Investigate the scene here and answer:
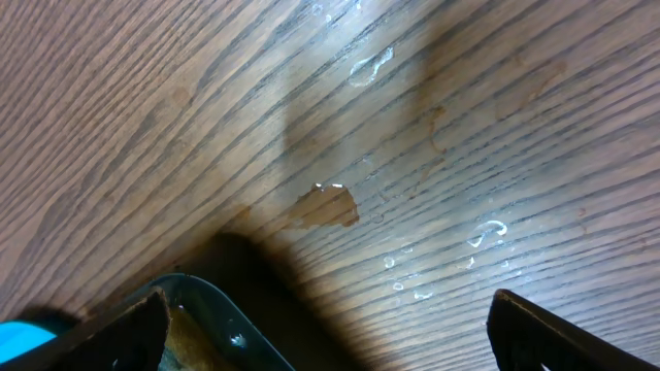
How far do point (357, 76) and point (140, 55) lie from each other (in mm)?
101

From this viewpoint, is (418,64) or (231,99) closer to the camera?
(418,64)

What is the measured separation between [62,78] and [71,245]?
4.54 inches

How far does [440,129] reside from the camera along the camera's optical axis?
14.0 cm

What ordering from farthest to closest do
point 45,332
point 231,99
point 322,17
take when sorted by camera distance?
1. point 45,332
2. point 231,99
3. point 322,17

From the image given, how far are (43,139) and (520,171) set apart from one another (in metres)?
0.247

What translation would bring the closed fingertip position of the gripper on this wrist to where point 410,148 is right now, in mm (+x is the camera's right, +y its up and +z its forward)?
(37, 50, 52)

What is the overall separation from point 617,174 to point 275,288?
0.558 ft

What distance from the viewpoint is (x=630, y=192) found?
135 millimetres

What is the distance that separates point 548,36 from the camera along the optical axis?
119 mm

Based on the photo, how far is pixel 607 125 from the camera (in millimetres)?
127

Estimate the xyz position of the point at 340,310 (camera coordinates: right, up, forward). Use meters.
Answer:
(0.008, -0.074, 0.196)

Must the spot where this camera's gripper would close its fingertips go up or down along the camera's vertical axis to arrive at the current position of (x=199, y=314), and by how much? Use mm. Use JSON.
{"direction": "down", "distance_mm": 36}

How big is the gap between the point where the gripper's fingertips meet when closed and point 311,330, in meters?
0.115

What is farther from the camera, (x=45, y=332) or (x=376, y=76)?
(x=45, y=332)

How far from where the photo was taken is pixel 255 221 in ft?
0.593

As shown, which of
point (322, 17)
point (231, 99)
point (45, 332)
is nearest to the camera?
point (322, 17)

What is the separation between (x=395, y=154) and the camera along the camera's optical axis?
14.9 centimetres

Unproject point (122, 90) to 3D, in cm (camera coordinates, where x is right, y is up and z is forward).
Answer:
(-10.1, 4.6, 16.3)

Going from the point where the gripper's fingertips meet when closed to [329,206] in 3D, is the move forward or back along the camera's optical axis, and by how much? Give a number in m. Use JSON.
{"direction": "forward", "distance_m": 0.072}

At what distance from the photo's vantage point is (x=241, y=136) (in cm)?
16.1

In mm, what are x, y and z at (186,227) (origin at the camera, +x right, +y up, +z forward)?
(-82, -25, 193)

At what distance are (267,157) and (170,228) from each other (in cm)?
8.2

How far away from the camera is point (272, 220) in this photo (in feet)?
0.584

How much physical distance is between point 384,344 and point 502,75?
0.160 meters

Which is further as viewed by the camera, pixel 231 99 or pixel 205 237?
pixel 205 237

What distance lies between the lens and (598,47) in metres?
0.117
